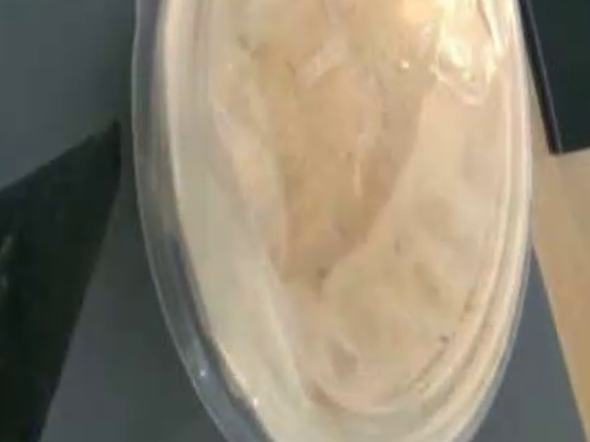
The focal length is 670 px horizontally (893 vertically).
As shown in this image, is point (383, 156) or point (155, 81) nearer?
point (155, 81)

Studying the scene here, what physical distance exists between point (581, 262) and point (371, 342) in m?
0.39

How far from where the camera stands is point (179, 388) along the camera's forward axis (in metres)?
0.20

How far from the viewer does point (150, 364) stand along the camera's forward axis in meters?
0.20

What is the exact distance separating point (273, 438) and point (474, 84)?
6.51 inches

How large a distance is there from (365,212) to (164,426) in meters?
0.08

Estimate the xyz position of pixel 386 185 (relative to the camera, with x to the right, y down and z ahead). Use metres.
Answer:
(0.033, -0.010, 0.241)

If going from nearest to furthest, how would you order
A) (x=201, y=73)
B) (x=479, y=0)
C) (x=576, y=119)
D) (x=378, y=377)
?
1. (x=201, y=73)
2. (x=378, y=377)
3. (x=479, y=0)
4. (x=576, y=119)

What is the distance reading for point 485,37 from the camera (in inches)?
10.33

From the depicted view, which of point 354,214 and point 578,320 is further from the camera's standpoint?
point 578,320

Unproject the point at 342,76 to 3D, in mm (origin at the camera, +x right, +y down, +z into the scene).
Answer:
(17, -38, 234)

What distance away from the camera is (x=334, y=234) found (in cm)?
21.2

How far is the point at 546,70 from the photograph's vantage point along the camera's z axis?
481 mm

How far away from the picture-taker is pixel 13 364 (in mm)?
95

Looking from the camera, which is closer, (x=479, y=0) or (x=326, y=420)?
(x=326, y=420)

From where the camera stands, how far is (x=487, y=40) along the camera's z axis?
0.26 m

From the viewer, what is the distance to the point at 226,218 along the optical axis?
13.0 centimetres

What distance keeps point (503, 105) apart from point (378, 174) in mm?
62

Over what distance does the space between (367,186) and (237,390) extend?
116 millimetres

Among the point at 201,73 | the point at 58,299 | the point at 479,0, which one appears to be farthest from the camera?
the point at 479,0

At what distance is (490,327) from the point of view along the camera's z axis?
0.22 meters

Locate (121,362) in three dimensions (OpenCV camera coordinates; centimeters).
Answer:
(-4.8, 2.9, 19.0)

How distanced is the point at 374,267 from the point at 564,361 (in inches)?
11.99
